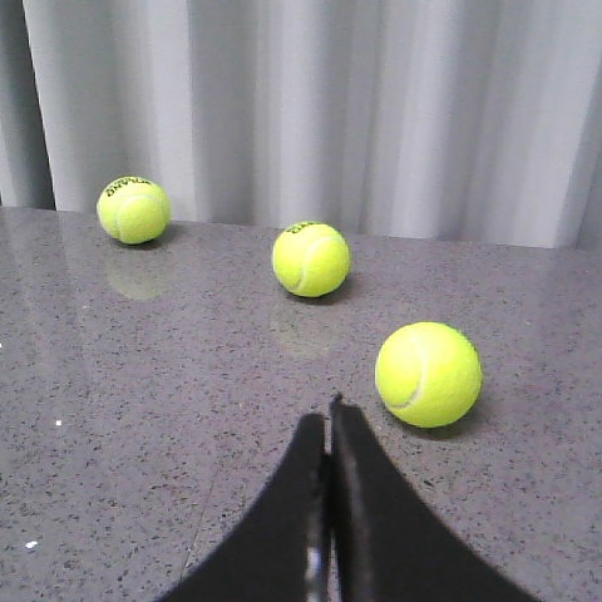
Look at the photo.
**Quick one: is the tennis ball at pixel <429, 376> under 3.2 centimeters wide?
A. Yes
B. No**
B

